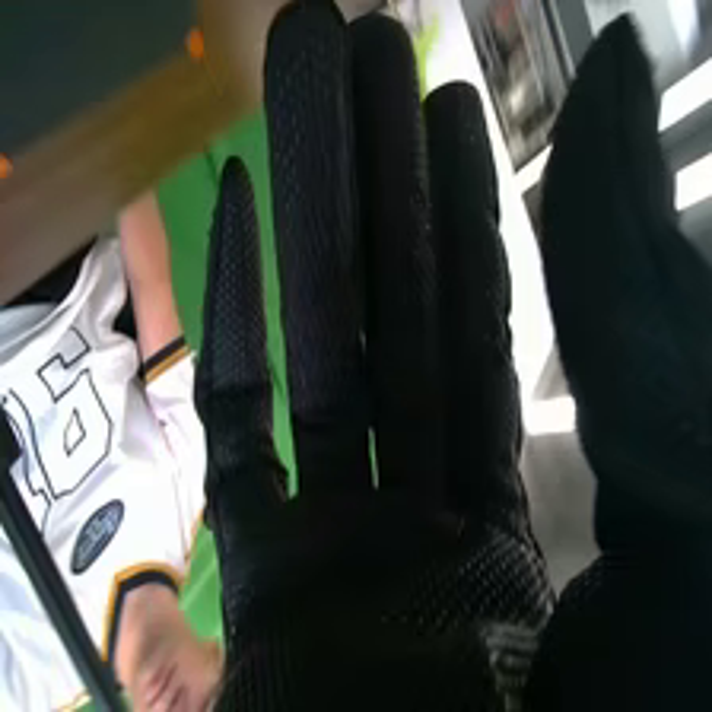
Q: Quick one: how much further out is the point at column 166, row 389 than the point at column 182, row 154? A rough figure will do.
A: 36 cm
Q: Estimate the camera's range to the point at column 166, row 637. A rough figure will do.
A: 72 cm
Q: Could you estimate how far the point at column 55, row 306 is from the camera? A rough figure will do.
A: 61 cm
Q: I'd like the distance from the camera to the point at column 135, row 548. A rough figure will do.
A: 71 cm
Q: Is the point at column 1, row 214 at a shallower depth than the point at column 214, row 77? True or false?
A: true
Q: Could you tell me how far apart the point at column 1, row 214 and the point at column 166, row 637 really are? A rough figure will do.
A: 61 cm
